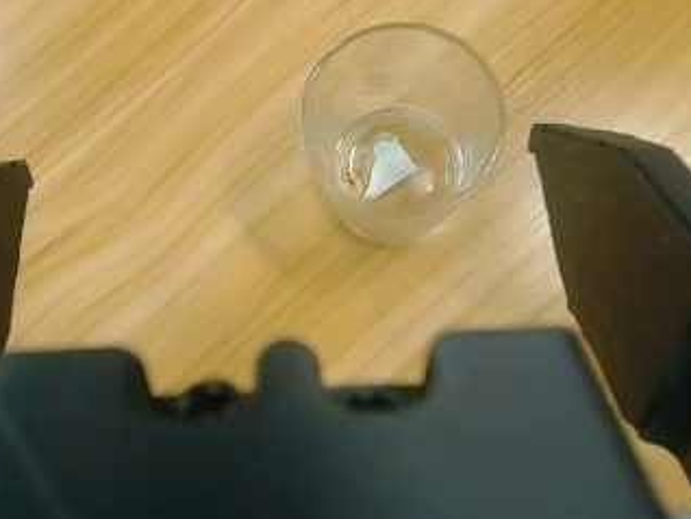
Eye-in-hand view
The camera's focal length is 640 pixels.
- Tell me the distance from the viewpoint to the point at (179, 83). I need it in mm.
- The point at (179, 83) sits about 319 millimeters away.
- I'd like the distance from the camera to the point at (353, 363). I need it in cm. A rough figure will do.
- About 30 centimeters from the camera.
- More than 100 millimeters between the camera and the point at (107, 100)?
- Yes.
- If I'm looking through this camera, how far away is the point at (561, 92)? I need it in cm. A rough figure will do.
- Around 31 centimeters.
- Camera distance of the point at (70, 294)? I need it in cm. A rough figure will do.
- Close to 31 centimeters.
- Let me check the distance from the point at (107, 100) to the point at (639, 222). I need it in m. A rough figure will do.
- They're about 0.29 meters apart.
